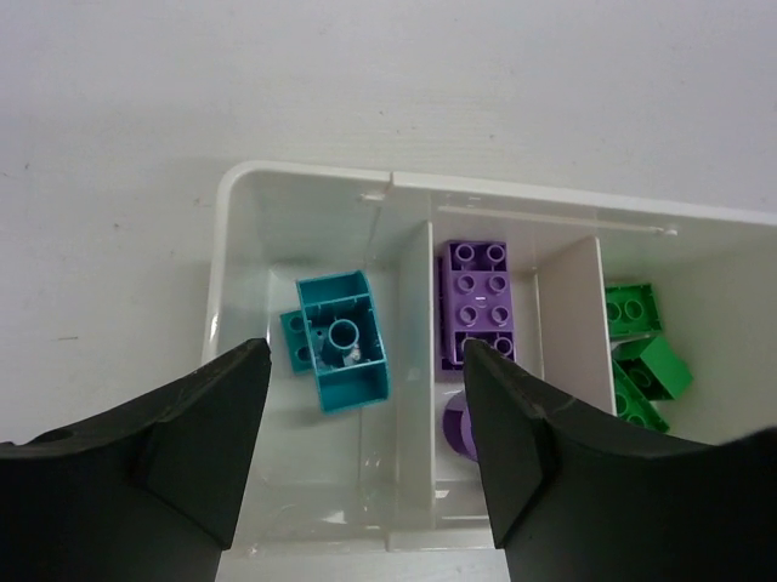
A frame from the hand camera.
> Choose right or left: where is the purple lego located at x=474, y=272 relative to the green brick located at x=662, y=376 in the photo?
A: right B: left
B: left
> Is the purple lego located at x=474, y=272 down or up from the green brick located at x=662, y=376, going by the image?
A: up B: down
A: up
